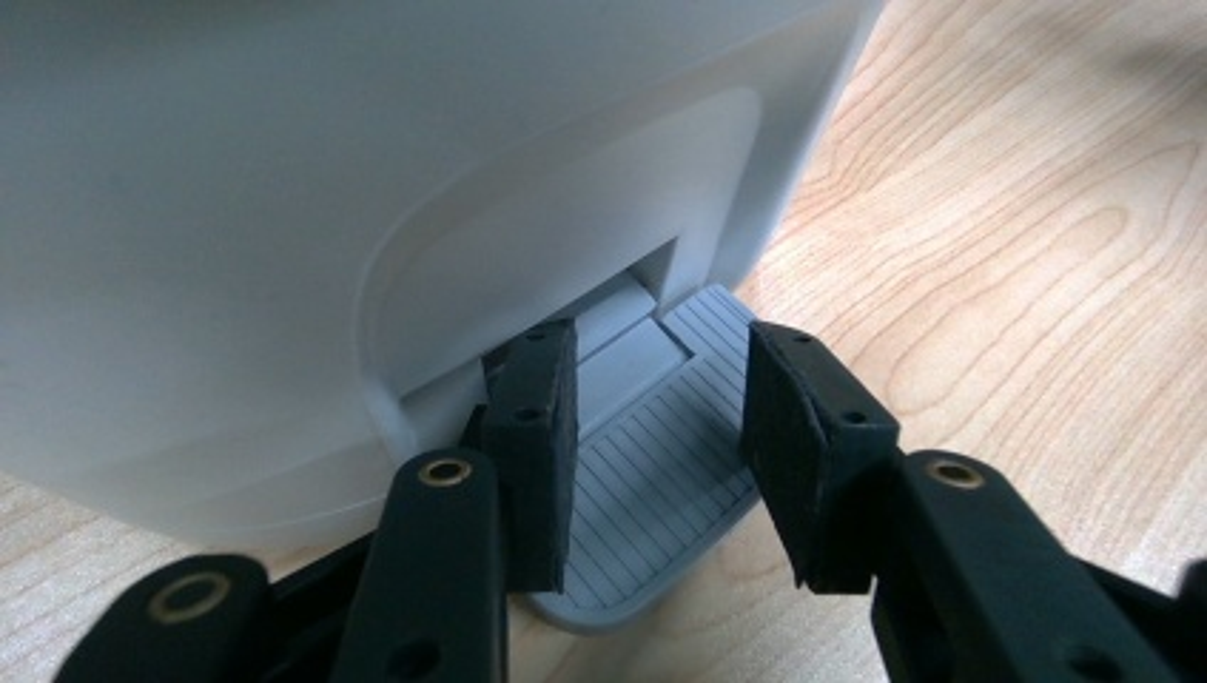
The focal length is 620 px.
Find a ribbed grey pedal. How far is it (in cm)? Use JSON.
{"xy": [664, 485], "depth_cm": 9.6}
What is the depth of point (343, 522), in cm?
9.2
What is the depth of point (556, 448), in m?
0.075
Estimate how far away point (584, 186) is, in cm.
6.7
